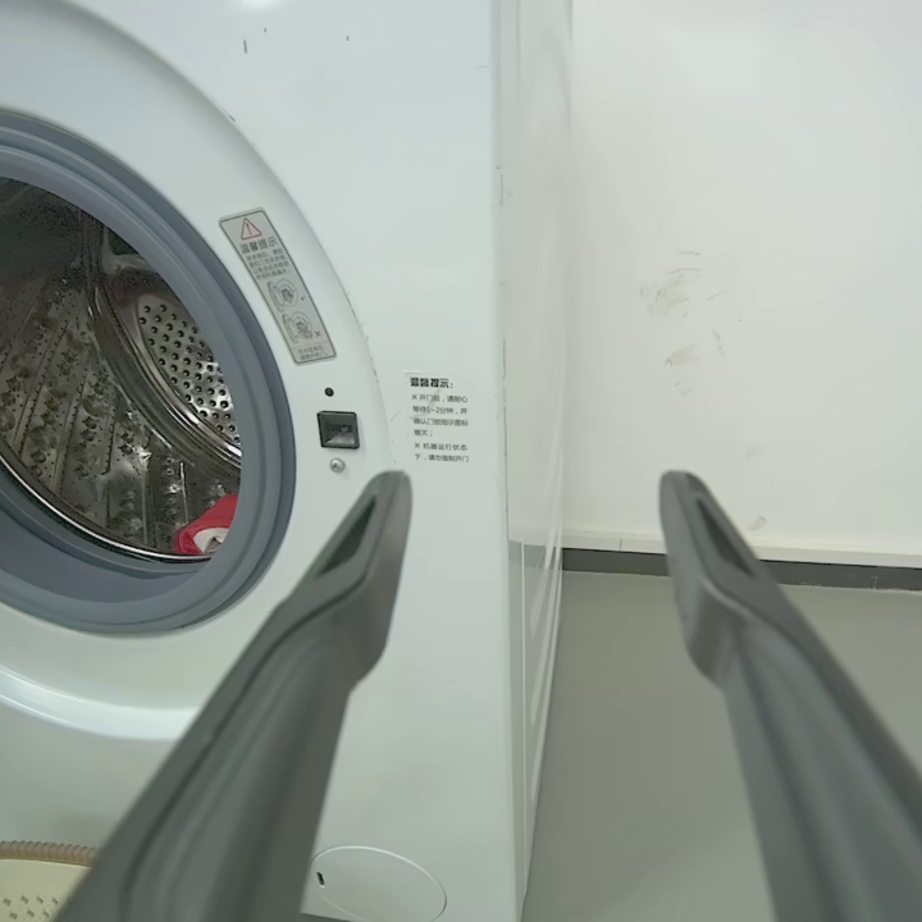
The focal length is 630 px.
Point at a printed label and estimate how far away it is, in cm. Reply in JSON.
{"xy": [247, 228], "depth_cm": 32.4}
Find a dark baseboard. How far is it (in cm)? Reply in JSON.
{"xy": [583, 561], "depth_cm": 108.4}
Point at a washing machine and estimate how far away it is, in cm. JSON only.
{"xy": [229, 155], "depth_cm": 30.8}
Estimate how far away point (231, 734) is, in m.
0.065
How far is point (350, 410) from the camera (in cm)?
35.8
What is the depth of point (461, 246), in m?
0.295
